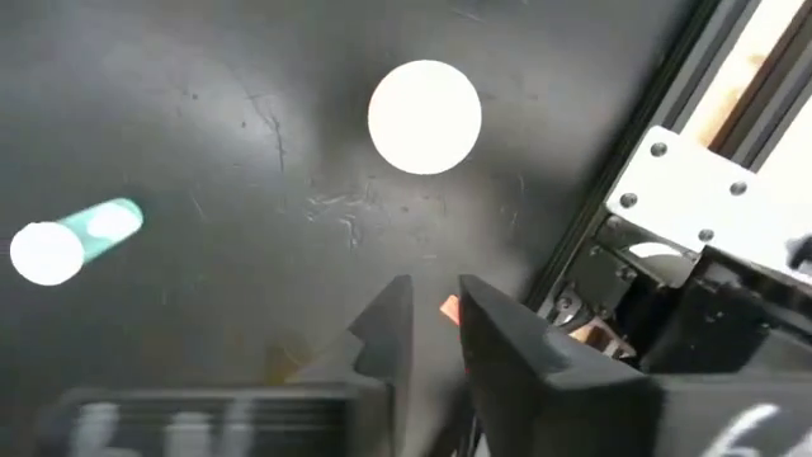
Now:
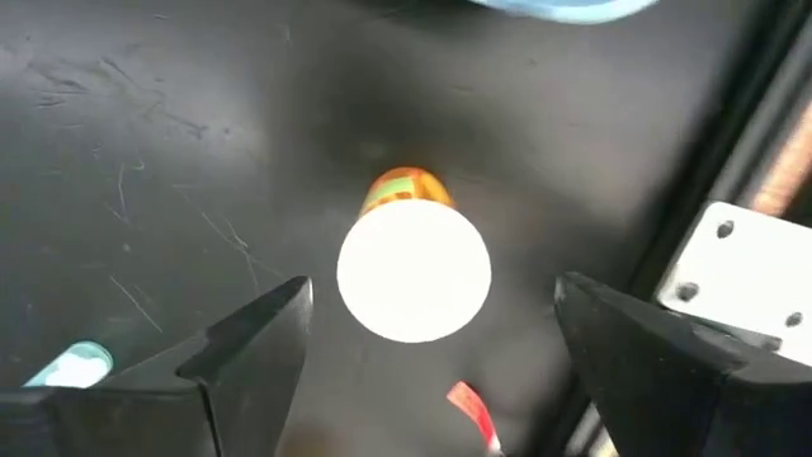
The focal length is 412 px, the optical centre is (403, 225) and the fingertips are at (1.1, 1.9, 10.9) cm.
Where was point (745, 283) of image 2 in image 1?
[671, 197]
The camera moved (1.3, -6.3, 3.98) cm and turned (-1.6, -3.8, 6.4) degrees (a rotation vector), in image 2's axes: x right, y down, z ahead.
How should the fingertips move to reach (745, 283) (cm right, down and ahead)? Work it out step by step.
Match in image 1: (671, 197)
Lens distortion: small
Without the rotation = (671, 197) rotated by (1.6, 3.8, -6.4) degrees = (707, 151)
Parallax in y = 151 − 283 = -132 px
Pixels from centre = 151 − 225 = -74 px
Depth = (focal length × move down − pixels from centre × move ahead) / parallax = (412 × (-6.3) − (-74) × 3.98) / (-132) = (-2595.6 − (-294.52)) / (-132) = -2301.08 / (-132) = 17.4 cm
Right of the camera ≈ 14.7 cm
Down from the camera ≈ 2.5 cm
Offset = (right, down, depth) − fingertips = (14.7, 2.5, 17.4) − (1.1, 1.9, 10.9) = (13.6, 0.6, 6.5) cm
Between the fingers? no
